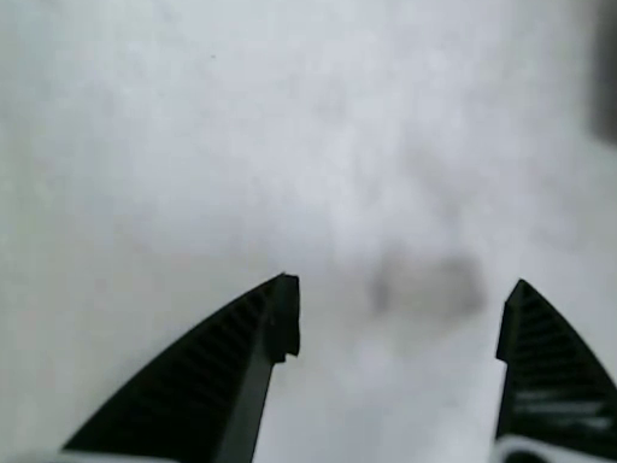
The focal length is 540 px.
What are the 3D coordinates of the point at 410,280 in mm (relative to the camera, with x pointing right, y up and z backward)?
(25, -12, -133)

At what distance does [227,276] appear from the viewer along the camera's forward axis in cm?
13.6

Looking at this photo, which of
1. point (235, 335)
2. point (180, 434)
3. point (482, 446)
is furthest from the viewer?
point (482, 446)

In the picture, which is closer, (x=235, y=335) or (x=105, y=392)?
(x=235, y=335)

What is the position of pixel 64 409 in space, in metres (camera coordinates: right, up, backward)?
(-0.061, -0.044, -0.139)

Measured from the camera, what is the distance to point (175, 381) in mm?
97

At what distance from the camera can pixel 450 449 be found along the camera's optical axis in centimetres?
13.1

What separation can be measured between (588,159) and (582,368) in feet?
0.188

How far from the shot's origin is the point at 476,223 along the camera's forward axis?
13.2cm

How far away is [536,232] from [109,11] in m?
0.120

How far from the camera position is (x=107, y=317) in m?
0.139

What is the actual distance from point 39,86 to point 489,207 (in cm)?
11.7

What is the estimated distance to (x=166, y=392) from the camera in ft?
0.310

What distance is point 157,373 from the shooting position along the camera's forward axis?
0.098 metres

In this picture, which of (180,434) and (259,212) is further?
(259,212)

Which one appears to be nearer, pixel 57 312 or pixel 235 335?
pixel 235 335

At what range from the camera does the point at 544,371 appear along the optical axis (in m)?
0.095

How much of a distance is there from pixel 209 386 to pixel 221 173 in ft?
0.191

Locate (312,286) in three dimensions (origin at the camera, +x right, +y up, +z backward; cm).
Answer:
(0.1, -1.4, -13.5)

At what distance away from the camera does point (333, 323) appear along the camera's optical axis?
13.4cm

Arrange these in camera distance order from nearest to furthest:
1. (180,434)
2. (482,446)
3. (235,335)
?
(180,434), (235,335), (482,446)

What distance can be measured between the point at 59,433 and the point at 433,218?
0.107 meters

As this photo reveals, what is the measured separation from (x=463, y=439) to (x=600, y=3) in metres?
0.111
